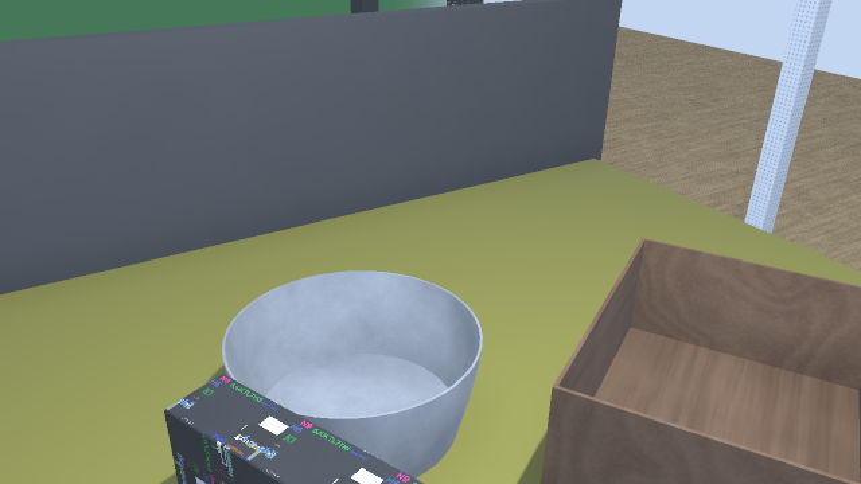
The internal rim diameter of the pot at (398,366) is 15.5 centimeters.
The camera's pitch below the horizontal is 27 degrees.
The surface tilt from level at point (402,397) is 0 degrees.
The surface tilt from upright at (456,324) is 9 degrees.
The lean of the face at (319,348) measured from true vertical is 13 degrees.
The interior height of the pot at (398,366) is 6.3 centimeters.
